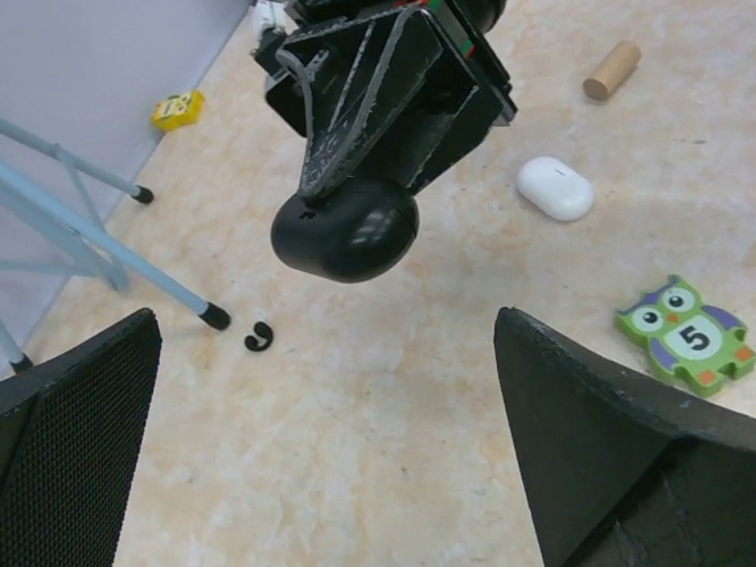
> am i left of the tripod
no
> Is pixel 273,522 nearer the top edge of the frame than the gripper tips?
no
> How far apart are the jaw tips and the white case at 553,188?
approx. 34.9 centimetres
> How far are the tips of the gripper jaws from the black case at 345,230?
approx. 4.0 centimetres
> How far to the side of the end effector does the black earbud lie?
left: 5.9 centimetres
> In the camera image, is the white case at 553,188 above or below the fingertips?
above
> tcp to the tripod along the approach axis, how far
approx. 22.7 centimetres
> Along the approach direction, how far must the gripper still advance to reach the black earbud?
approx. 18.6 centimetres
